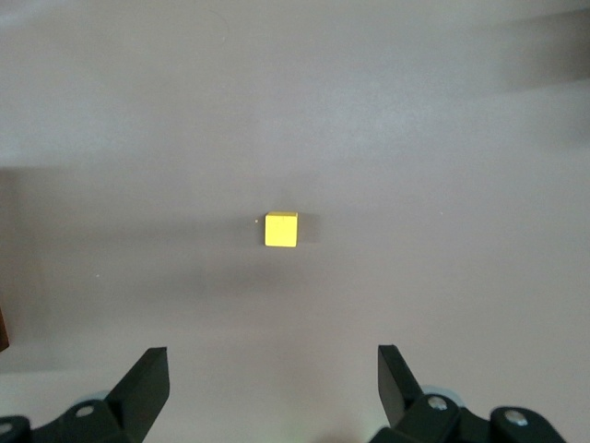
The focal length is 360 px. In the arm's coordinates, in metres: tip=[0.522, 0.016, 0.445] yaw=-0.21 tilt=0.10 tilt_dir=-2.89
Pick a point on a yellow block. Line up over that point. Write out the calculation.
Yellow block: pixel (279, 223)
Going straight down, the gripper lands at: (311, 215)
Offset right in the image ≈ -0.048 m
Offset up in the image ≈ -0.005 m
Image right, in the arm's axes = (cos(yaw), sin(yaw)) = (cos(-0.21), sin(-0.21)) = (0.978, -0.208)
Image up, in the arm's axes = (-sin(yaw), cos(yaw)) = (0.208, 0.978)
Move = offset right × image right + offset up × image up = -0.048 × (0.978, -0.208) + (-0.005) × (0.208, 0.978) = (-0.048, 0.005) m
New position = tip + move = (0.522, 0.016) + (-0.048, 0.005) = (0.474, 0.021) m
Length of the move = √((-0.048)² + 0.005²) = 0.048 m
Lined up before the move (within 0.02 m)? 0.048 ≥ 0.02, so no
